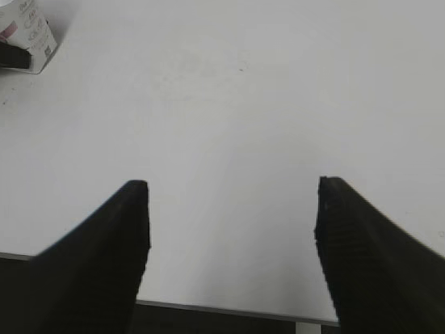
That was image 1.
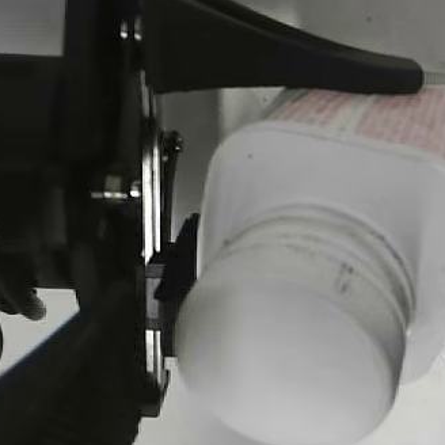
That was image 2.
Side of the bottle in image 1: left.
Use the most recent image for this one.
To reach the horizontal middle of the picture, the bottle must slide left.
